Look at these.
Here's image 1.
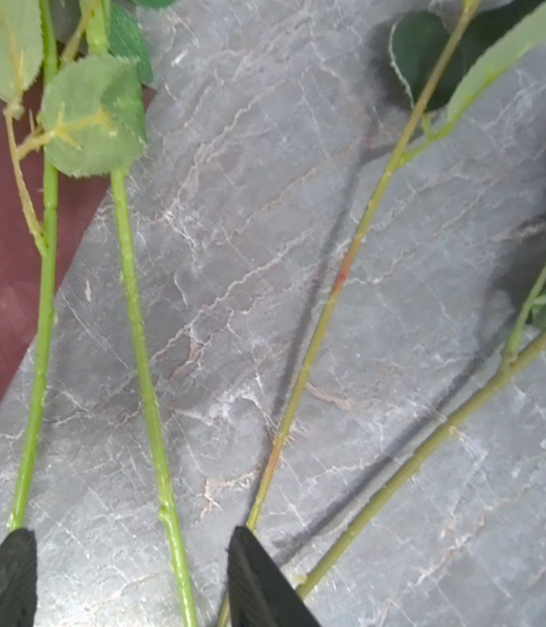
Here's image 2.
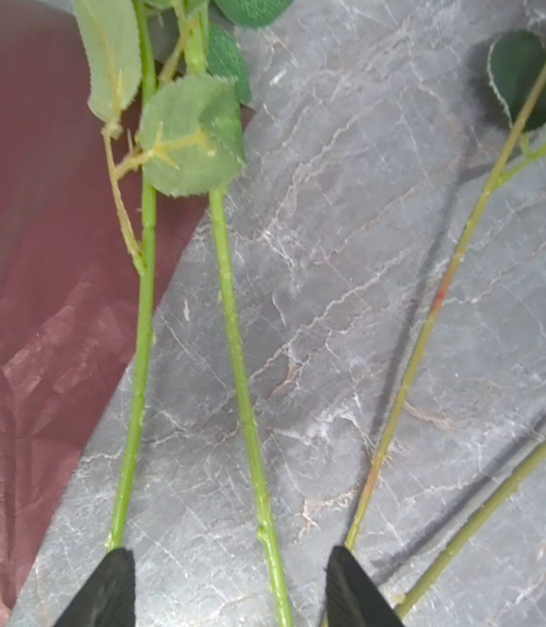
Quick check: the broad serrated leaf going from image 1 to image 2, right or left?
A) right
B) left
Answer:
A
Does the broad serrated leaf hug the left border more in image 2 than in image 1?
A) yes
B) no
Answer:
B
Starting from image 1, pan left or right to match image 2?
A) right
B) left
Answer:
B
